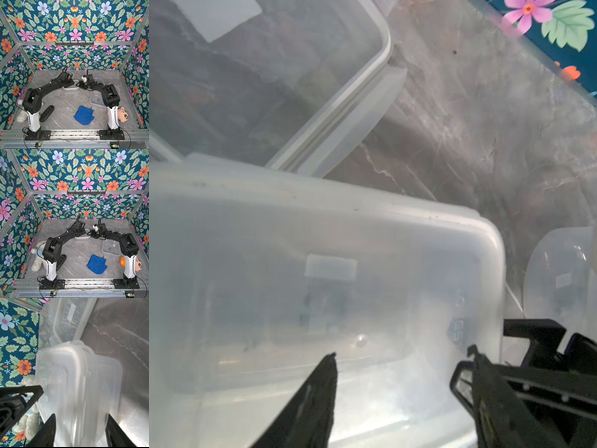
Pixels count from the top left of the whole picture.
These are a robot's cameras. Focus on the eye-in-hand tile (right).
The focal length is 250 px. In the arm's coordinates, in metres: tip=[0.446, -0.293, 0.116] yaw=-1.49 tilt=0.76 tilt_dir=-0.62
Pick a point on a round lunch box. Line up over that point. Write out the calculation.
Round lunch box: pixel (552, 271)
Where the gripper would land: (339, 312)
Error right in the picture ≈ 0.259 m
Error up in the picture ≈ 0.015 m
Picture right, in the arm's axes = (cos(yaw), sin(yaw)) = (cos(-1.49), sin(-1.49)) = (0.081, -0.997)
Picture up, in the arm's axes = (-sin(yaw), cos(yaw)) = (0.997, 0.081)
Move = error right × picture right + error up × picture up = 0.259 × (0.081, -0.997) + 0.015 × (0.997, 0.081) = (0.036, -0.257) m
Target = tip + move = (0.446, -0.293) + (0.036, -0.257) = (0.482, -0.550) m
Length of the move = √(0.036² + (-0.257)²) = 0.260 m
Lined up before moving (within 0.02 m)? 0.260 ≥ 0.02, so no
